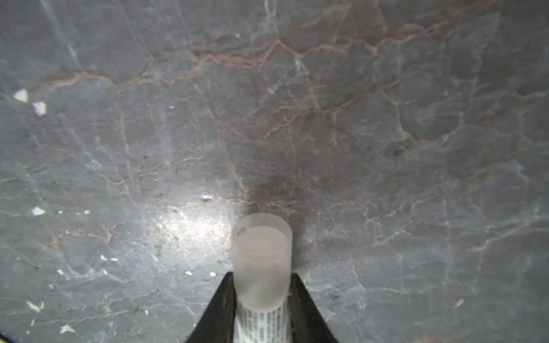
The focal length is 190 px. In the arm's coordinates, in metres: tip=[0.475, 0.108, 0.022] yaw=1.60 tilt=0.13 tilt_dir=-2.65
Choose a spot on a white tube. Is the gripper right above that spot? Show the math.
White tube: at (269, 322)
Spot straight below the gripper: (260, 281)
Gap right in the image ~ 0.005 m
Gap up in the image ~ -0.002 m
Image right, in the arm's axes = (cos(yaw), sin(yaw)) = (cos(1.60), sin(1.60)) = (-0.029, 1.000)
Image up, in the arm's axes = (-sin(yaw), cos(yaw)) = (-1.000, -0.029)
Move = gap right * image right + gap up * image up = 0.005 * (-0.029, 1.000) + (-0.002) * (-1.000, -0.029) = (0.002, 0.005) m
Target = tip + move = (0.475, 0.108) + (0.002, 0.005) = (0.477, 0.113) m
Distance to move = sqrt(0.002**2 + 0.005**2) = 0.005 m
Lined up (within 0.02 m)? 0.005 < 0.02, so yes
